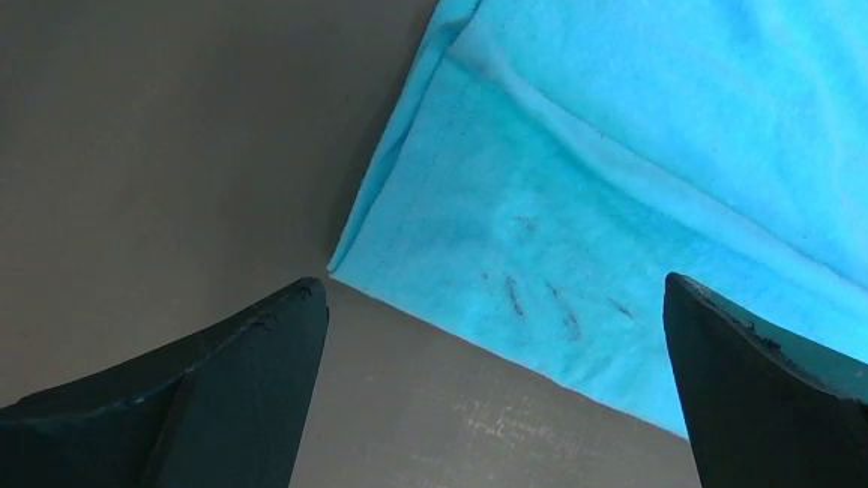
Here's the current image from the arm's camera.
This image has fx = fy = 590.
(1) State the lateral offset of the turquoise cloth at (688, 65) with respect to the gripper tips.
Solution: Seen from the wrist camera, the turquoise cloth is offset from the fingertips by 3.1 inches to the right.
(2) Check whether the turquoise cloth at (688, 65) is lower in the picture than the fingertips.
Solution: No.
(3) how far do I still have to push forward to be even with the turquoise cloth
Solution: Ignoring sideways offset, the turquoise cloth is ahead of the fingertips along the tool axis by 4.7 inches.
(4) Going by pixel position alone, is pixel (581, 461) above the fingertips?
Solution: No.
